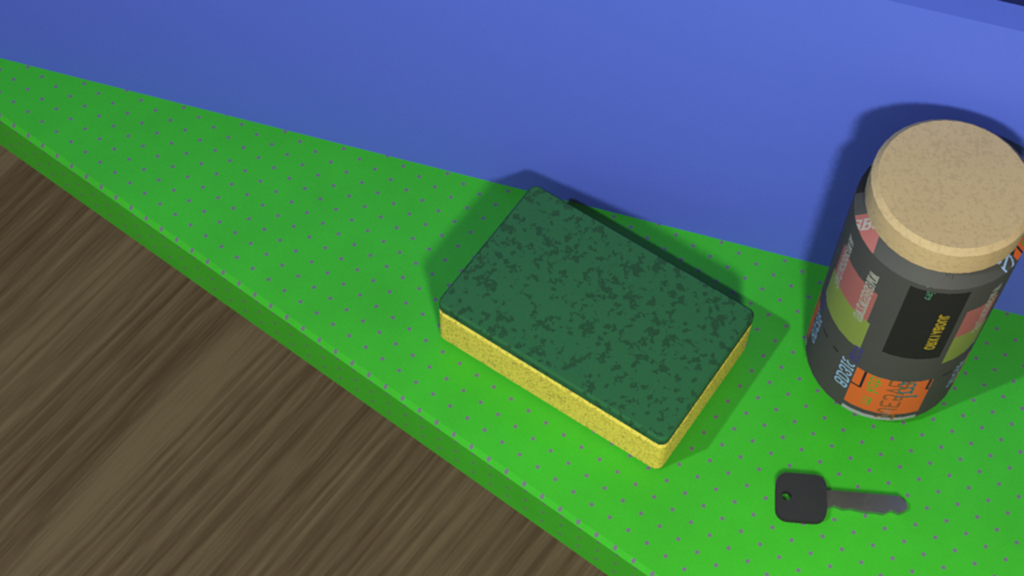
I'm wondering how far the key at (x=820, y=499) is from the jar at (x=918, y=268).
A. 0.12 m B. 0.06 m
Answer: A. 0.12 m
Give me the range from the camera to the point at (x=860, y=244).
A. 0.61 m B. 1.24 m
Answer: A. 0.61 m
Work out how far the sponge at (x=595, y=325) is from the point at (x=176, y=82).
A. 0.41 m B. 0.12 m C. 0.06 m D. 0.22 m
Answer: D. 0.22 m
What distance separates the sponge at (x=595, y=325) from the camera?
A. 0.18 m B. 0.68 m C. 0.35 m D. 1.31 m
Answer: B. 0.68 m
